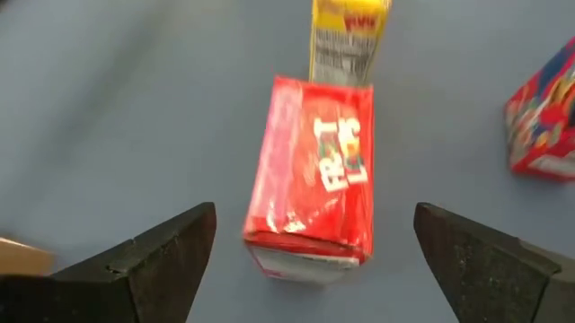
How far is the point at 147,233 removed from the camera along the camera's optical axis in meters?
0.078

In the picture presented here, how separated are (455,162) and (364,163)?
0.177 metres

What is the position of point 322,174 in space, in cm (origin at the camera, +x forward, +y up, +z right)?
(10.6, -0.4, 1.2)

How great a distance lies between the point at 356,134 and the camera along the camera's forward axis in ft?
0.370

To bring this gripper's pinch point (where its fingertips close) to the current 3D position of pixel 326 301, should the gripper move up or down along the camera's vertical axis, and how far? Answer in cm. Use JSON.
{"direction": "down", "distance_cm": 7.6}

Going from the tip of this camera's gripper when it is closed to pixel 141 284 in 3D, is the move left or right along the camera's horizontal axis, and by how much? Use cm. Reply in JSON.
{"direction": "left", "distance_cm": 4.2}

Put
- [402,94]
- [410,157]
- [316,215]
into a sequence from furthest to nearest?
1. [402,94]
2. [410,157]
3. [316,215]

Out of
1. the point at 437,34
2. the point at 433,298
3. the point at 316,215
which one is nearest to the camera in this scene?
the point at 316,215

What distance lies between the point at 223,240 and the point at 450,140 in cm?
21.0

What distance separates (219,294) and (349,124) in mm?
159

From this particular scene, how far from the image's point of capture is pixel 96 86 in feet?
0.958

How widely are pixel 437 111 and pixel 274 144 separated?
0.703 ft

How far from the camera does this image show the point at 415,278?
206 mm

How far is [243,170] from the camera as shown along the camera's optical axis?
247mm

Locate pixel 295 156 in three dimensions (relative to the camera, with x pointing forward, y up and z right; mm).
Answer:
(109, 3, 2)

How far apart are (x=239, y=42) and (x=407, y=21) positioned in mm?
188

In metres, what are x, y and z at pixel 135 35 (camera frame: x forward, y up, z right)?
(0.324, 0.146, -0.174)

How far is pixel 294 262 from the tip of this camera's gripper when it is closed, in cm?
2.1

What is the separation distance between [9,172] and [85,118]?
76 millimetres

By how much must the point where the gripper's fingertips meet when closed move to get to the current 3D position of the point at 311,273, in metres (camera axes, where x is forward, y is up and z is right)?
(0.026, -0.032, 0.000)

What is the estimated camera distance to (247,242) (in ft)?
0.331

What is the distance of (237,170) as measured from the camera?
0.247m

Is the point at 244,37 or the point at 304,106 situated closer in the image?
the point at 304,106

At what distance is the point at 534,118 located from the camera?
0.220m

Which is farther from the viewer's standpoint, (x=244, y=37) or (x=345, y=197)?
(x=244, y=37)

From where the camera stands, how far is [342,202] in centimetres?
10.2

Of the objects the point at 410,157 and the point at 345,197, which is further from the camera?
the point at 410,157
